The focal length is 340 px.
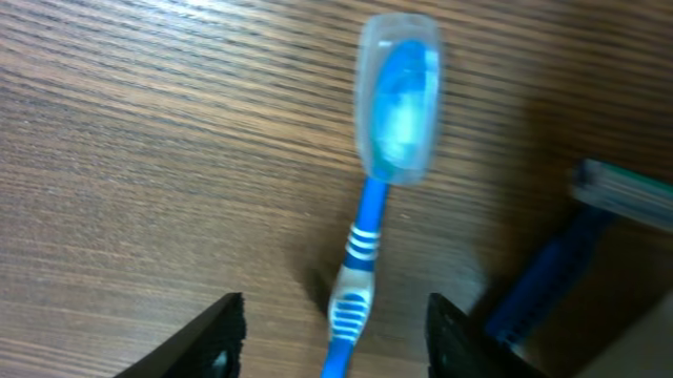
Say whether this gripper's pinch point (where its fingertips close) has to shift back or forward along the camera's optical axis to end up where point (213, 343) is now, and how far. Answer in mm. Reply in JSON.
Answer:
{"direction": "back", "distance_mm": 22}

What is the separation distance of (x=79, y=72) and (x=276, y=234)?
75 mm

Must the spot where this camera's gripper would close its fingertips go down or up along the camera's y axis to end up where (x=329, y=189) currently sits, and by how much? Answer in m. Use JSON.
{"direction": "up", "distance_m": 0.034}

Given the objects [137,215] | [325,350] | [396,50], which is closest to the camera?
[396,50]

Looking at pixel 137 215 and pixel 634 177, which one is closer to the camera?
pixel 634 177

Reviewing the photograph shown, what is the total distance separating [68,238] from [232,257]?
0.062 metres

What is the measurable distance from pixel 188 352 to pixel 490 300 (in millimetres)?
109

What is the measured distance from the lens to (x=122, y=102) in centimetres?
10.0

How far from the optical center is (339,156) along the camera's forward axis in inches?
4.13

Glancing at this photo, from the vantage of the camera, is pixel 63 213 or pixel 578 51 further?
pixel 63 213

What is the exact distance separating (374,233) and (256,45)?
6.5cm

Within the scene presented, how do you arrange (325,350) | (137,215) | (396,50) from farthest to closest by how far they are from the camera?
(325,350), (137,215), (396,50)

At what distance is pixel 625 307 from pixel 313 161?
12.9 cm

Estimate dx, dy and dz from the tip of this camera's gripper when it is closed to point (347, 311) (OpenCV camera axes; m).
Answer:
(0.004, 0.008, 0.021)

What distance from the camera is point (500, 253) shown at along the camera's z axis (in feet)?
0.389

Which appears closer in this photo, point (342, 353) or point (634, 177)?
point (634, 177)

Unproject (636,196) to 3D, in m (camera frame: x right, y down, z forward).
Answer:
(0.078, 0.002, 0.088)

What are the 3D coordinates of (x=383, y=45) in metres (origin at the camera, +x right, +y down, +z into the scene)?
(0.011, -0.034, 0.081)

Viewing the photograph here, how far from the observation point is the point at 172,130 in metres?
0.103

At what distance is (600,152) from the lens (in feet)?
0.328

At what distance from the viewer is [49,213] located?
0.396ft

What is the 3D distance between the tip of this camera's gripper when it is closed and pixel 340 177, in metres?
0.040

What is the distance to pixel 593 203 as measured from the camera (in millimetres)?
89

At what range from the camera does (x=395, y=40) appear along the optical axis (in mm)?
79

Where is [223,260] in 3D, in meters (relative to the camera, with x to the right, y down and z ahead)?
(-0.042, 0.026, 0.126)

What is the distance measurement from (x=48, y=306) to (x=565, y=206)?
20.4 cm

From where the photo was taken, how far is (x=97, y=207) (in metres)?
0.118
